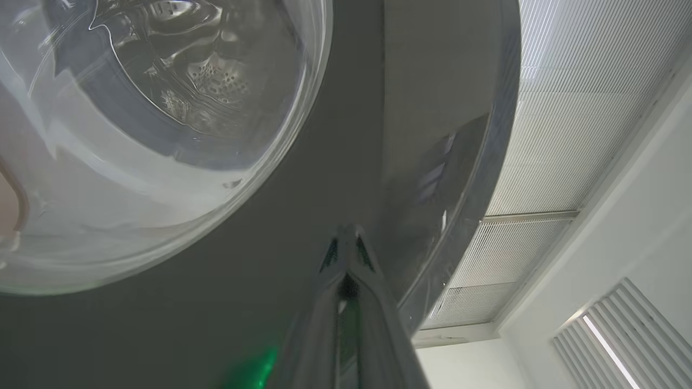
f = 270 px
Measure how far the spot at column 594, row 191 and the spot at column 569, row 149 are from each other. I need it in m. 0.483 metres
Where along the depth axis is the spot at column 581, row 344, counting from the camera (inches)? 69.9 inches
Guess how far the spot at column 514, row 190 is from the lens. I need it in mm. 1647 millimetres
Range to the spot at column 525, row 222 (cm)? 180.3 centimetres
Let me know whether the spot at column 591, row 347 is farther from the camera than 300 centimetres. No
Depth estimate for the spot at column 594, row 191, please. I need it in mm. 1709 millimetres
